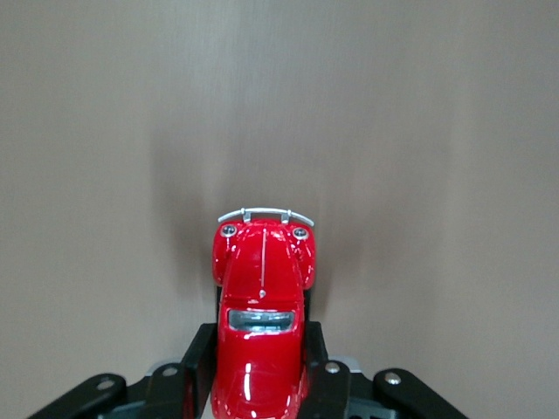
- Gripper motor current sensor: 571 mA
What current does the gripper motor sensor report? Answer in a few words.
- 571 mA
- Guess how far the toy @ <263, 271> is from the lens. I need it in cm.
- 13.3cm
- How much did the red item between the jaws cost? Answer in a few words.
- Can't tell from the photo.
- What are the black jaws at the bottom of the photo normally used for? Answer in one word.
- Gripping
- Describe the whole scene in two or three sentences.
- A shiny red toy car with rounded fenders and a silver bumper sits between the black jaws of a gripper at the bottom of the view. Behind it is a plain, smooth greyish-beige surface with soft shadows or reflections. Nothing else is in view.
